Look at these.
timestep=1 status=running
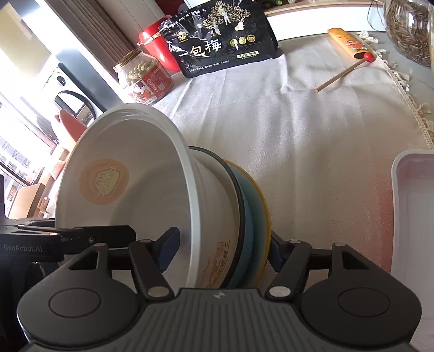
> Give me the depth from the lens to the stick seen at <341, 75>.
approx. 250 mm
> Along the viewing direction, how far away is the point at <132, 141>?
approx. 134 mm
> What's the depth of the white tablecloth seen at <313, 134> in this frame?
approx. 229 mm
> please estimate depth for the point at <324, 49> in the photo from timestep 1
approx. 319 mm
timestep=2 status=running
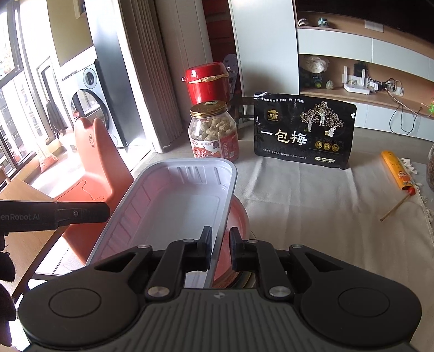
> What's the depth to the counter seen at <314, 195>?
approx. 386 mm
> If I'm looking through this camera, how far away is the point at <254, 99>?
approx. 456 mm
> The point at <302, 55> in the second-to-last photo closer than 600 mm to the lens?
yes
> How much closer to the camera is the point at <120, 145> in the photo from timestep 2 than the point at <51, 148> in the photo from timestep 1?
407 mm
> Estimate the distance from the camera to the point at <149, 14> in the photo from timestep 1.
approx. 1098 mm
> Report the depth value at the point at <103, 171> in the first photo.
approx. 140 mm
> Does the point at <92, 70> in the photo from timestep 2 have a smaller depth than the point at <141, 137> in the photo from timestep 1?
no
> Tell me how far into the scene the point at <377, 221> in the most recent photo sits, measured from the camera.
approx. 298 mm
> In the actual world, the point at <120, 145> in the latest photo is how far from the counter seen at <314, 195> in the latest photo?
approx. 1700 mm
